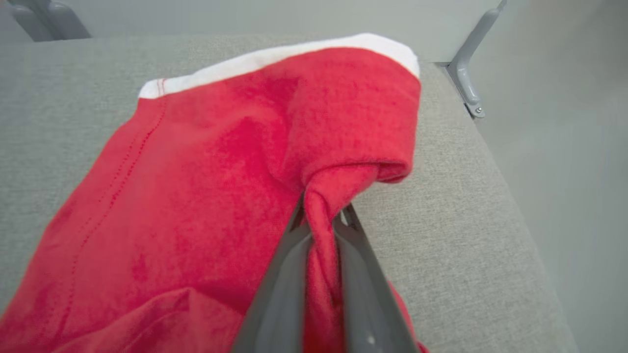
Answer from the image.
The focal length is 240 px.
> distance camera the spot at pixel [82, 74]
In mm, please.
About 182 mm from the camera.
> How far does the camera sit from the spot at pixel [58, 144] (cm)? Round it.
It's 15 cm away.
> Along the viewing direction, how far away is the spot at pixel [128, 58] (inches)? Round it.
The spot at pixel [128, 58] sits about 8 in away.
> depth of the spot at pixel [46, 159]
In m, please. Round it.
The spot at pixel [46, 159] sits about 0.15 m away.
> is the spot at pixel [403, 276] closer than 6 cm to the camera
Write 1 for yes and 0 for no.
0
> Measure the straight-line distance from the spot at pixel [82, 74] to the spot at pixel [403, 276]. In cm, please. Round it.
I'd say 28 cm.
